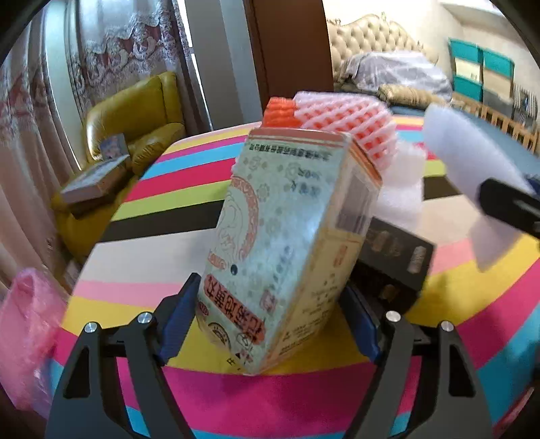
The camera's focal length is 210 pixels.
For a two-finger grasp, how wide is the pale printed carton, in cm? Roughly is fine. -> 7 cm
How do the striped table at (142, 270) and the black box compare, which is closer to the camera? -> the black box
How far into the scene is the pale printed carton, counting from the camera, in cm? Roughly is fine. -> 7 cm
